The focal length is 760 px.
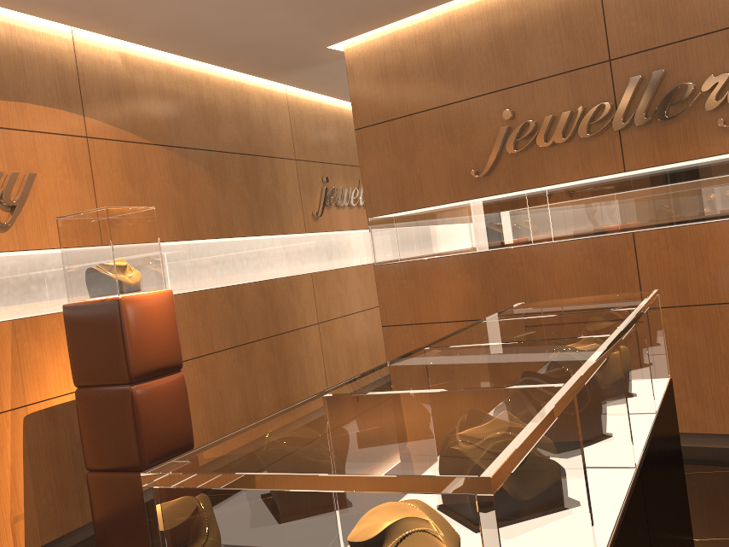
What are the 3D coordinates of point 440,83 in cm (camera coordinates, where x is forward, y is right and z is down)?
(582, 58, -146)

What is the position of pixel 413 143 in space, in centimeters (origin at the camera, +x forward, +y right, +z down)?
(602, 39, -103)

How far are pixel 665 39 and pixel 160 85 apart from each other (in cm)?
363

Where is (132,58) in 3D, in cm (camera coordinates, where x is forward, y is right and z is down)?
(558, -173, -160)

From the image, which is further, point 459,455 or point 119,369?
point 119,369

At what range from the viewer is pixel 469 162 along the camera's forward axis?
5.74 metres

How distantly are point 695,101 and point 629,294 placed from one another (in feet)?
7.19

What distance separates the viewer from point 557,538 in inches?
49.0

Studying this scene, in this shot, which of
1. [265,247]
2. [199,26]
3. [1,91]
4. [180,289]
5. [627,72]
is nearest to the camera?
[1,91]

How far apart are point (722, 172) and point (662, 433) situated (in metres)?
2.64

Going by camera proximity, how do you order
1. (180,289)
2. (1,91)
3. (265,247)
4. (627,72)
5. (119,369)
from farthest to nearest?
(265,247) > (180,289) > (627,72) > (1,91) > (119,369)

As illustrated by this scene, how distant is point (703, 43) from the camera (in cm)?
473

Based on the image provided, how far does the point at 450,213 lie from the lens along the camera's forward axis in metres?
5.89

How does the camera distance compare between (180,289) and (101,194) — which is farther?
(180,289)

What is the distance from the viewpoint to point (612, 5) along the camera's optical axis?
5022 mm

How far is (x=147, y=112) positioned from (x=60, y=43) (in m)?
0.86

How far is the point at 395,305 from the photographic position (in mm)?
6274

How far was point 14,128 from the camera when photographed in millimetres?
4552

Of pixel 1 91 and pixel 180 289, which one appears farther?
pixel 180 289

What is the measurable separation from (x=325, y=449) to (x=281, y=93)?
6.63 metres

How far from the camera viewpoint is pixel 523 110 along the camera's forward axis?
5457 mm

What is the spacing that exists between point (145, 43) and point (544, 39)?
9.42 ft

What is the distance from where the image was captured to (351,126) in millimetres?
8849
